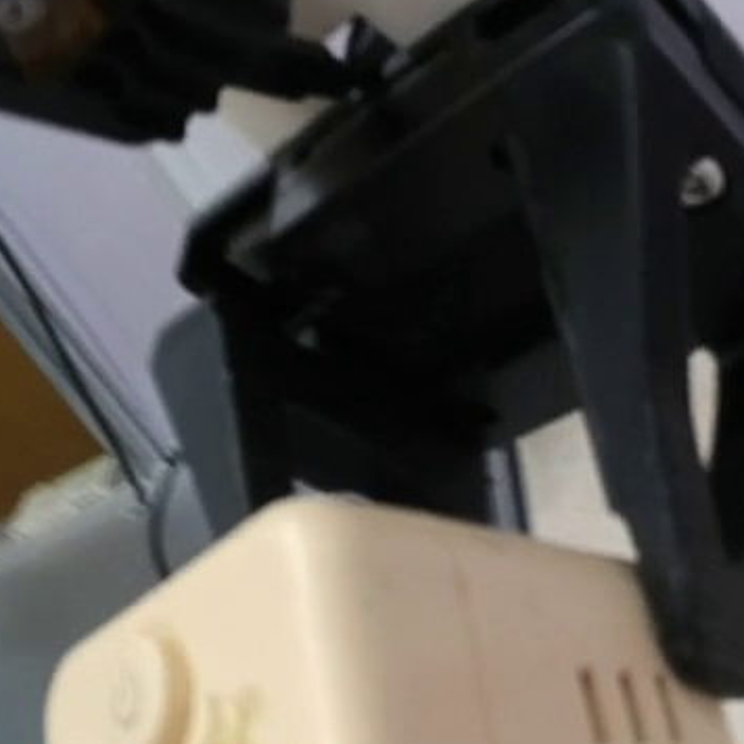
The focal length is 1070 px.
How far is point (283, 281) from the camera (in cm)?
18.2
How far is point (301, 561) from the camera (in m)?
0.09
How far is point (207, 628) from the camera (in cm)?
9.4
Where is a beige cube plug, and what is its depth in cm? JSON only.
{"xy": [375, 707], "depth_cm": 8.1}
